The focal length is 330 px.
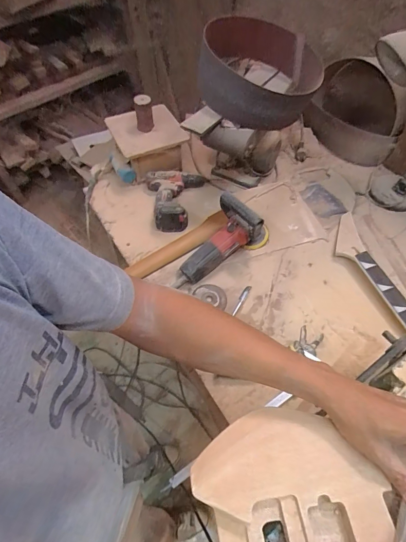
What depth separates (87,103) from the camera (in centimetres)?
179.3

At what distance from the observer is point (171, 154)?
963 mm

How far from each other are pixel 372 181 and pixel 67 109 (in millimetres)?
1550

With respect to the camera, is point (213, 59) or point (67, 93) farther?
point (67, 93)

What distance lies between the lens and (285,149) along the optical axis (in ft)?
3.599

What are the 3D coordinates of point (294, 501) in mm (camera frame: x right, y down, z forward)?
(96, 243, 345)

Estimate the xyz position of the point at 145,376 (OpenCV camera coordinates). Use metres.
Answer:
(-0.244, 0.448, 1.398)

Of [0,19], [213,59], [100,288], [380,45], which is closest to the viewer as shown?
[100,288]

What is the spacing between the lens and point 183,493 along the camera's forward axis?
3.682 ft

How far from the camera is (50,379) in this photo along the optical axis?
30.1cm

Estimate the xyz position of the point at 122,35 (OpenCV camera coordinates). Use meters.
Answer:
(-0.409, -1.194, 1.663)

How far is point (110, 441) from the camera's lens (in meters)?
0.421

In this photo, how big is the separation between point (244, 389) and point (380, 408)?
37.7 centimetres

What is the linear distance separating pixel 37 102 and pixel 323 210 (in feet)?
4.980

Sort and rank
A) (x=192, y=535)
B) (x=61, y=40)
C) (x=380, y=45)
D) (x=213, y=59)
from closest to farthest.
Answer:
(x=213, y=59) → (x=380, y=45) → (x=192, y=535) → (x=61, y=40)

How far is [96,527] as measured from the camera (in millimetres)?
366

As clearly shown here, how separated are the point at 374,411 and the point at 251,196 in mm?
756

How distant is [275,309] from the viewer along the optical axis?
802mm

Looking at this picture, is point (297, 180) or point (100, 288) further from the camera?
point (297, 180)

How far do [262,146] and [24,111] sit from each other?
4.414 feet

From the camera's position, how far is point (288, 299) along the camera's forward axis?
32.00 inches

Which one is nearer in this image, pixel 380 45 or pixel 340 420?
pixel 340 420

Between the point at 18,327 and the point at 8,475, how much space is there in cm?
10.6
